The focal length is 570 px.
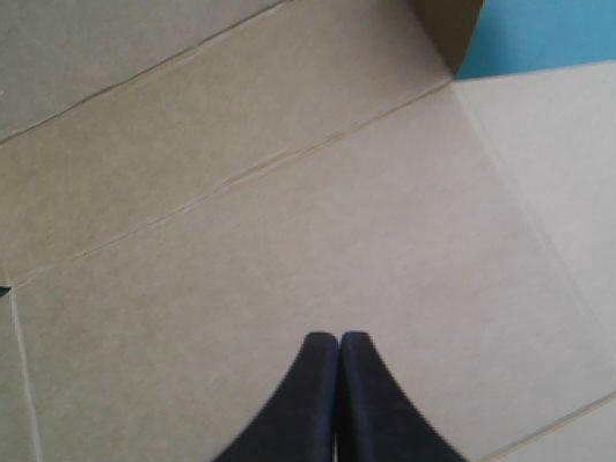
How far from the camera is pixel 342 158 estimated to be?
1.145ft

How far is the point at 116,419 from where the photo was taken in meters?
0.297

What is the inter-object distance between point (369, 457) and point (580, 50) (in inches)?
14.55

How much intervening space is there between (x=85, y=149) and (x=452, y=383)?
25.9 centimetres

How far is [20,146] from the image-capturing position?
36.9cm

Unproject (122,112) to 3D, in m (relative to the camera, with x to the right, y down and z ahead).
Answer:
(-0.119, -0.076, 0.375)

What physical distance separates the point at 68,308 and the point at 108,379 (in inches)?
1.87

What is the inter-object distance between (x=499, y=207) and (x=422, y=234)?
49 millimetres

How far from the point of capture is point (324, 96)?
1.208 ft

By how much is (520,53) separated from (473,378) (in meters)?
0.214

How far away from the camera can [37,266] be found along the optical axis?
13.18 inches

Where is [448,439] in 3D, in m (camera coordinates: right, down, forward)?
(0.069, 0.102, 0.281)

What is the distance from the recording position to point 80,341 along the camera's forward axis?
315 millimetres

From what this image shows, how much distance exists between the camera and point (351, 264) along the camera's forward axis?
0.321 metres

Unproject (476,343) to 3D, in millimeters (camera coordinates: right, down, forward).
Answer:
(88, 59, 298)

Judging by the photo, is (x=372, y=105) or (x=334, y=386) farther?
(x=372, y=105)

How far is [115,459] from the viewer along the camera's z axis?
28.9 cm

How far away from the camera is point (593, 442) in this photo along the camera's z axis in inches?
10.89

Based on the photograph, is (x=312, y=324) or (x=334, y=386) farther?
(x=312, y=324)

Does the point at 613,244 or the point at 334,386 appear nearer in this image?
the point at 334,386

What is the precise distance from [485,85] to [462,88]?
0.015 m
